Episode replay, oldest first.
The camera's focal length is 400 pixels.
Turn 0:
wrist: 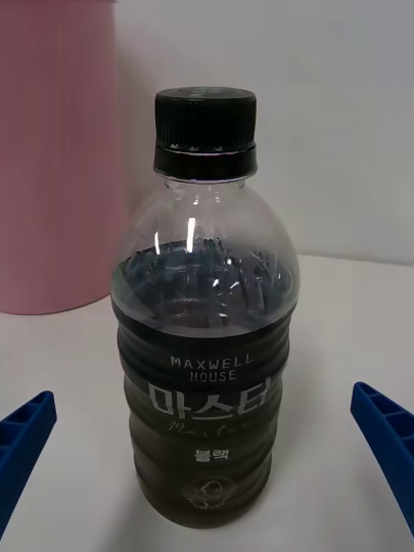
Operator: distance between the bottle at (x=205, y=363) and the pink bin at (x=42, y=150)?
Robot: The distance is about 0.213 m.
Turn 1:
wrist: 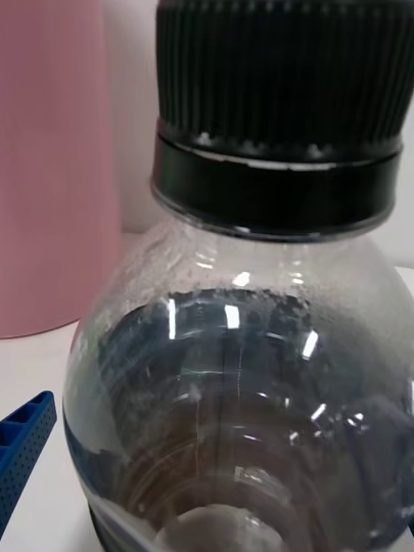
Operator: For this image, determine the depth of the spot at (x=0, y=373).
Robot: Its depth is about 0.230 m.
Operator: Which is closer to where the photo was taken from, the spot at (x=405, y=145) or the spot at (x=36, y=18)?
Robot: The spot at (x=36, y=18) sits closer.
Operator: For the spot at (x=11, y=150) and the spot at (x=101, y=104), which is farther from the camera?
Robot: Looks like the spot at (x=101, y=104).
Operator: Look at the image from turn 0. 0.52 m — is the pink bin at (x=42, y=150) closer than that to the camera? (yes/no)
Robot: Yes.
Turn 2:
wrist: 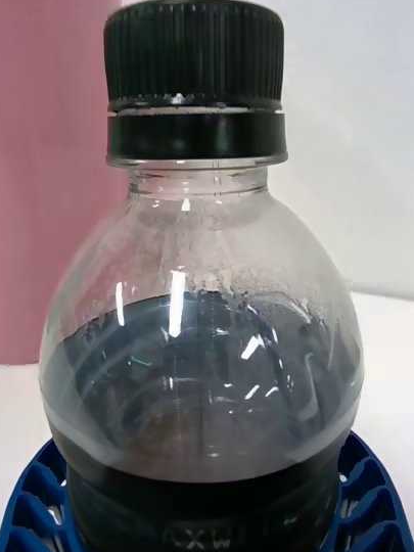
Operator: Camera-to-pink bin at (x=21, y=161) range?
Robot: Somewhere near 0.203 m.
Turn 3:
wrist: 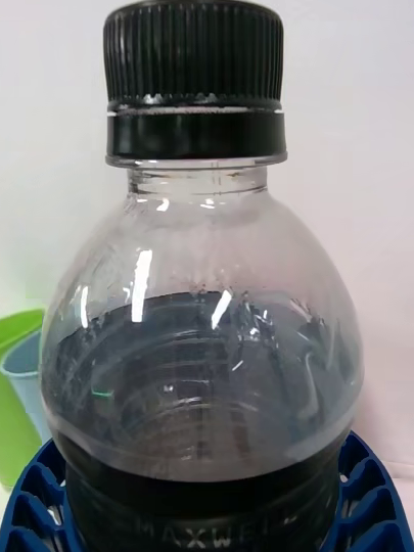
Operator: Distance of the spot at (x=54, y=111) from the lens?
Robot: Estimated at 0.475 m.
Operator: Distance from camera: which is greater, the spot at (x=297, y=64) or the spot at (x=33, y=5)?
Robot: The spot at (x=33, y=5) is further.
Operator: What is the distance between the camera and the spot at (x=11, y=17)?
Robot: Roughly 0.461 m from the viewpoint.
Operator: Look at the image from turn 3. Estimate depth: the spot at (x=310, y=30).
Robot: Roughly 0.318 m from the viewpoint.
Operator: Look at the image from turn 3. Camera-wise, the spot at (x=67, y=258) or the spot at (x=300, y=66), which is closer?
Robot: Pretty sure it's the spot at (x=300, y=66).
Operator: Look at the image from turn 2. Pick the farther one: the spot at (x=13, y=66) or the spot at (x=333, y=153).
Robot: It's the spot at (x=333, y=153).
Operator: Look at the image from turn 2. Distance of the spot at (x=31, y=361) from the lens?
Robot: Maybe 0.264 m.
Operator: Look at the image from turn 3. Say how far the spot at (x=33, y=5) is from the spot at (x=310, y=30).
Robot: Around 0.321 m.
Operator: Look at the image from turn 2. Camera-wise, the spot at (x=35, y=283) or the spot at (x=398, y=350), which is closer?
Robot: The nearer one is the spot at (x=35, y=283).
